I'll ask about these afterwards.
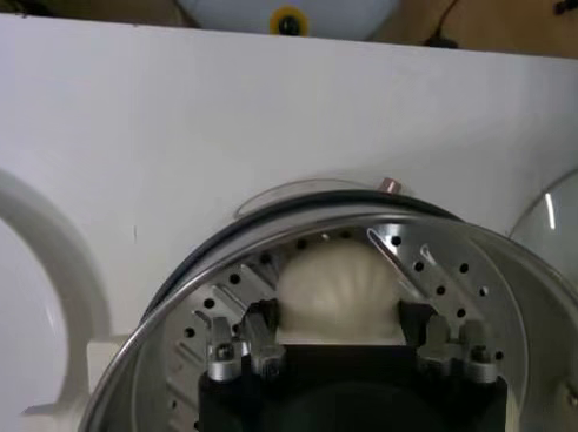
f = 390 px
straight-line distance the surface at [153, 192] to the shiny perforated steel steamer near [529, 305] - 32.9cm
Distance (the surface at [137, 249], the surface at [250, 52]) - 21.6cm
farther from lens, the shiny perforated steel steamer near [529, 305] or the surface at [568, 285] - the shiny perforated steel steamer near [529, 305]
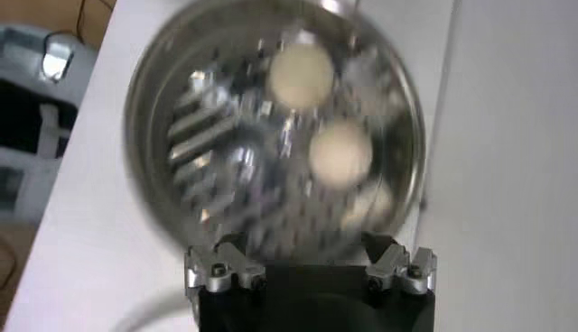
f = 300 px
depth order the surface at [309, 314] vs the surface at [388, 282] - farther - the surface at [388, 282]
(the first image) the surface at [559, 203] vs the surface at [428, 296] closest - the surface at [428, 296]
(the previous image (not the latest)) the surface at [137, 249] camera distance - 38.4cm
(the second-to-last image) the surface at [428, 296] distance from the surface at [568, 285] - 8.8cm
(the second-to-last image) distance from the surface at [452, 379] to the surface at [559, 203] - 36.9cm
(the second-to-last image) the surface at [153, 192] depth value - 37.5cm
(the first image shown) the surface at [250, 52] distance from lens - 36.0cm
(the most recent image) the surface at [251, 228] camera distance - 33.3cm
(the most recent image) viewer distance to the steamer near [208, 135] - 32.7cm
